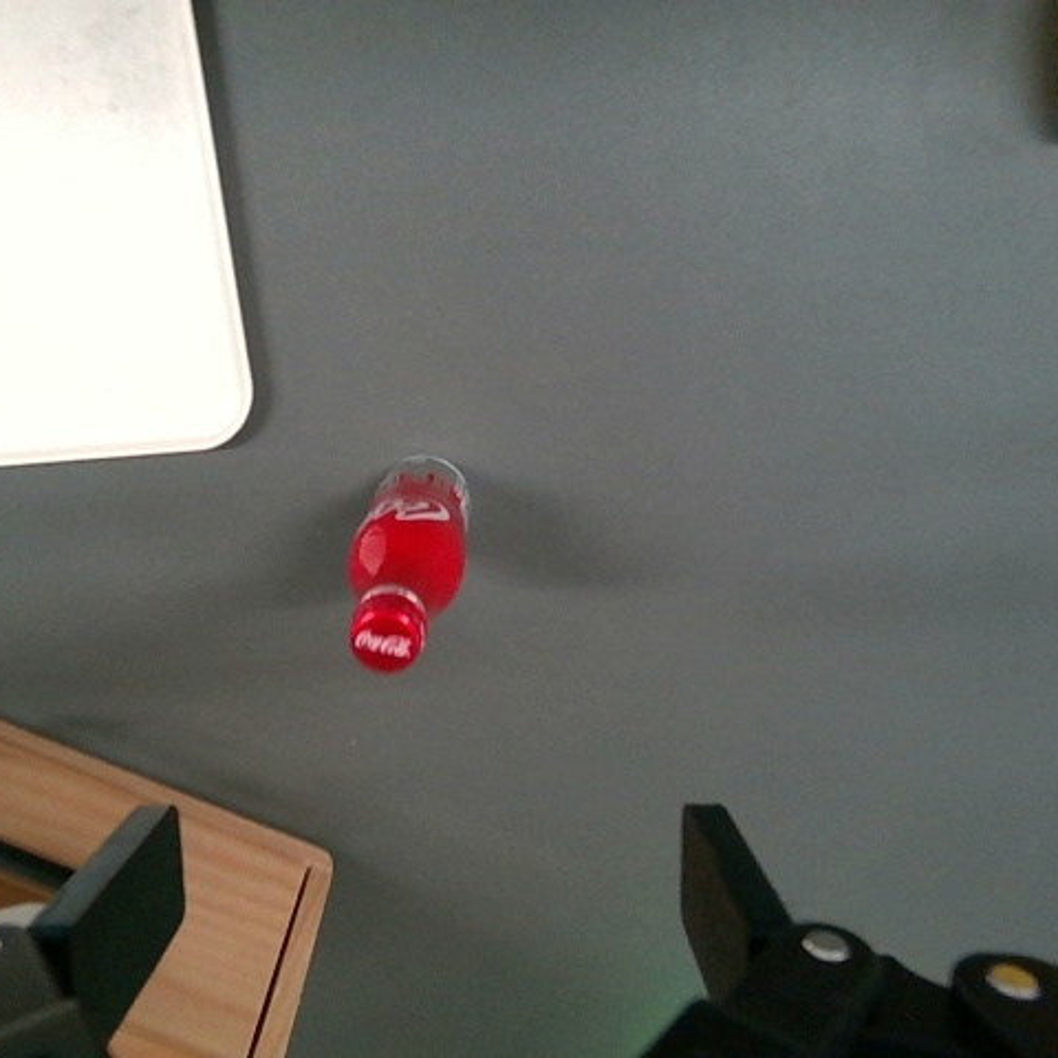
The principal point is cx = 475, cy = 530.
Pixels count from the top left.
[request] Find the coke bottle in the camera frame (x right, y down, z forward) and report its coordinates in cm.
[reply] (-2.8, 0.7, 35.8)
